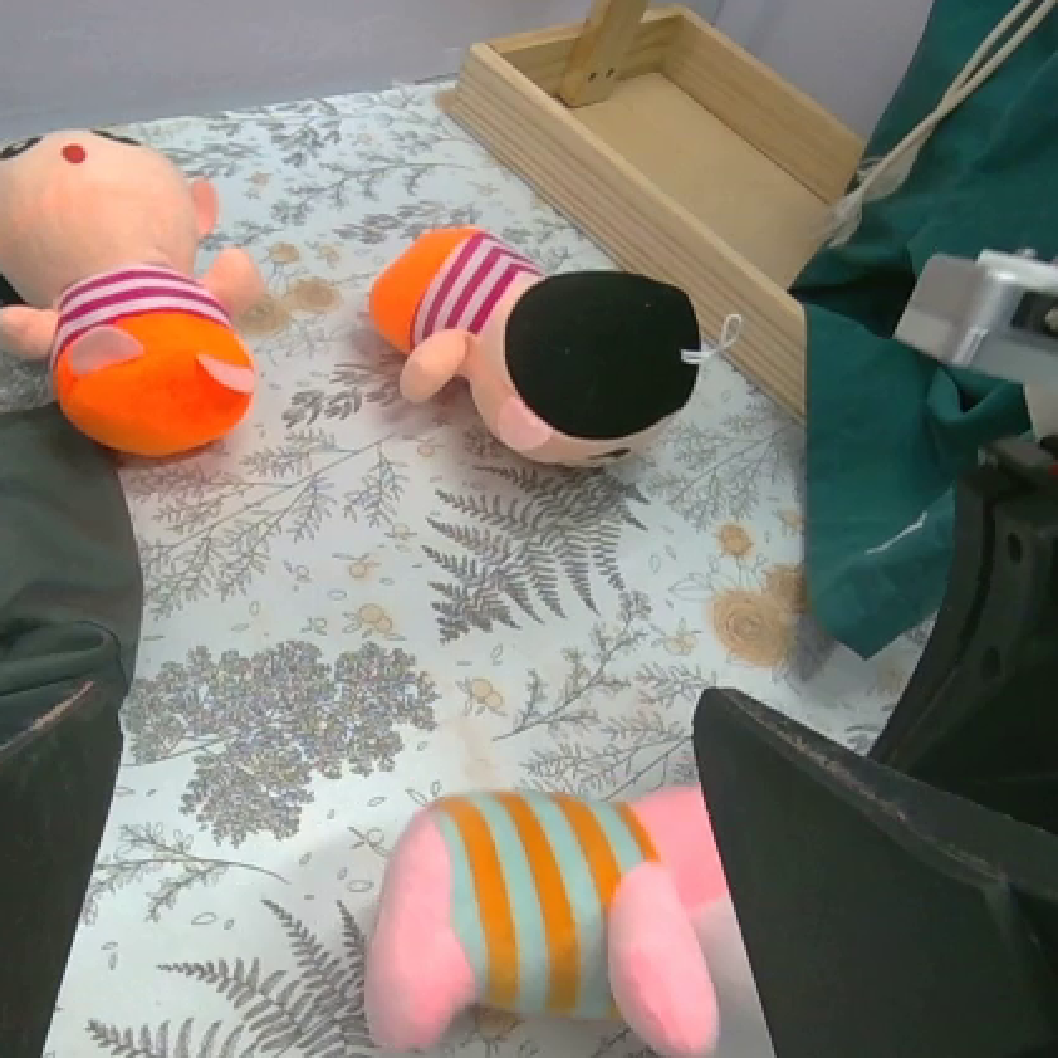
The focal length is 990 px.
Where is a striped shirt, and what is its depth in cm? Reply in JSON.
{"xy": [539, 858], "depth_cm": 29.0}
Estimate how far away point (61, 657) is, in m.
0.364
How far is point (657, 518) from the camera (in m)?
0.526
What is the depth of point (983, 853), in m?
0.084
